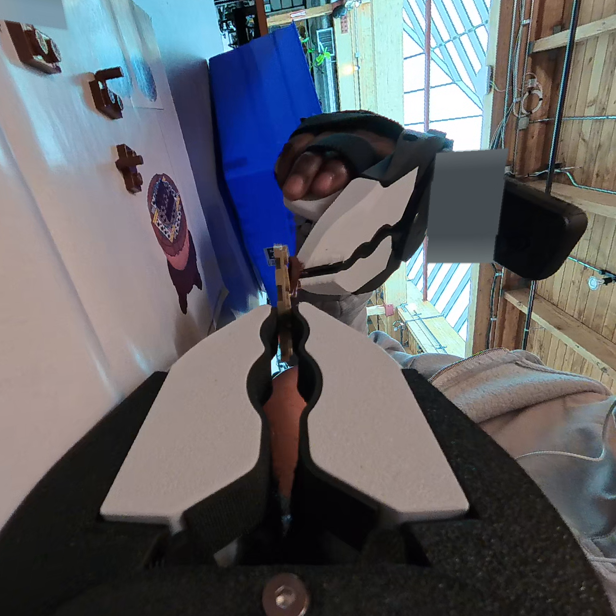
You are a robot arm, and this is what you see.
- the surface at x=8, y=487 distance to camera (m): 0.060
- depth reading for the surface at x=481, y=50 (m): 4.838
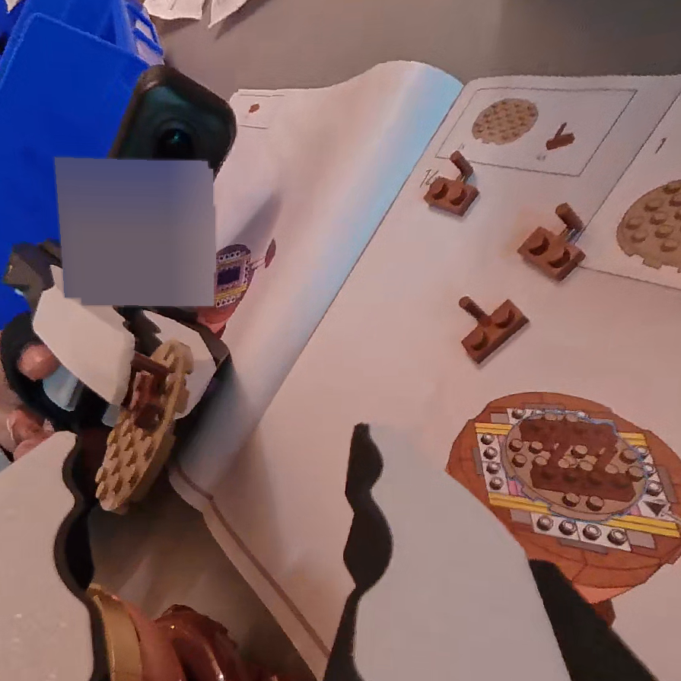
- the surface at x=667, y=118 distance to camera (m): 0.180
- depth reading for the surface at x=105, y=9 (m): 0.525
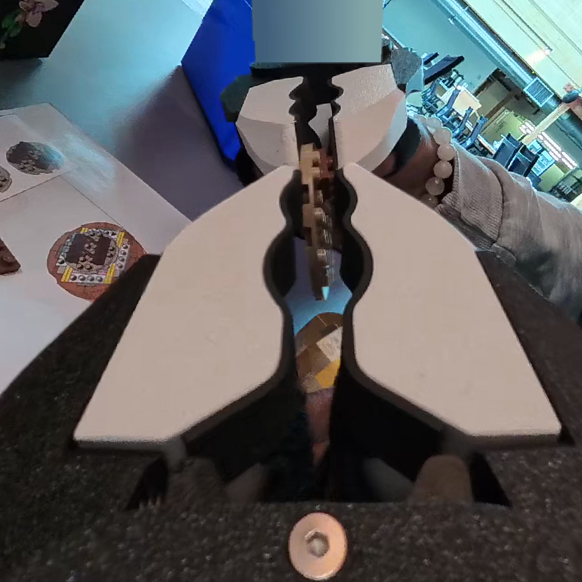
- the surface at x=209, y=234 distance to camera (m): 0.101
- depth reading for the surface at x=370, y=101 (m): 0.163
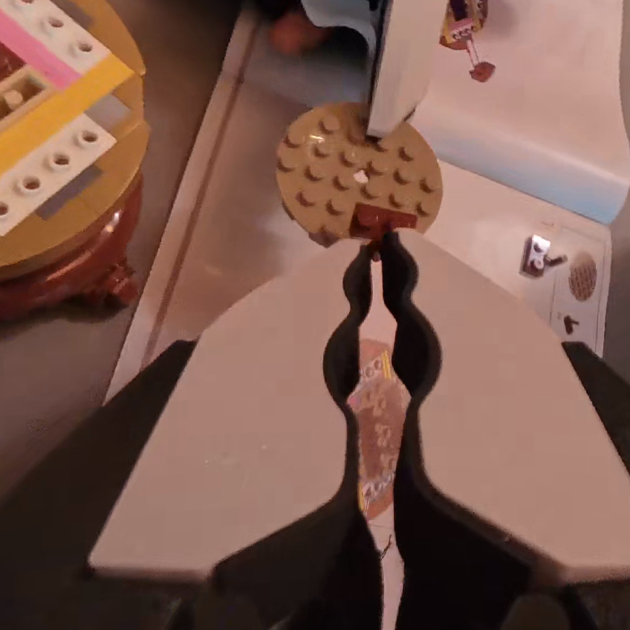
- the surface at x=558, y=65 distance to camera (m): 0.266
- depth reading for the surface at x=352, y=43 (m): 0.239
